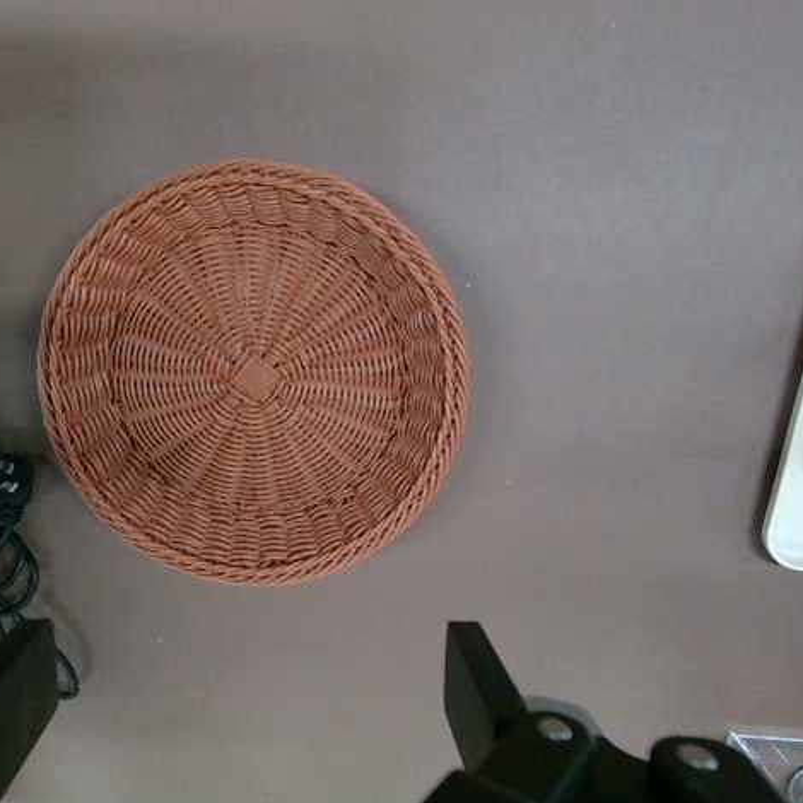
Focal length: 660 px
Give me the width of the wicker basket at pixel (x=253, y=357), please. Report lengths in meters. 0.292 m.
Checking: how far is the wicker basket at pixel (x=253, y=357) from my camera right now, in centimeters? 48.6 cm.
